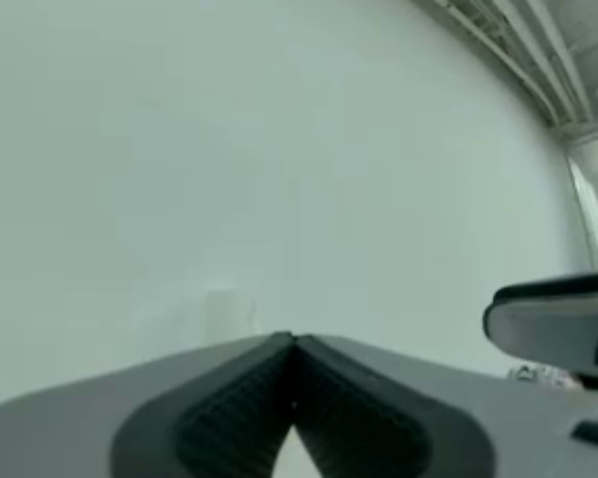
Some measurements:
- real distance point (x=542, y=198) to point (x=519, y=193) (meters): 0.59
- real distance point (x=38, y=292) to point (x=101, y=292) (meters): 0.08
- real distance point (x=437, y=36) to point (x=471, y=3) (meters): 0.42
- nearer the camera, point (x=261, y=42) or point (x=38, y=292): point (x=38, y=292)
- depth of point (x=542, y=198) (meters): 1.84
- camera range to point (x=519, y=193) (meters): 1.49
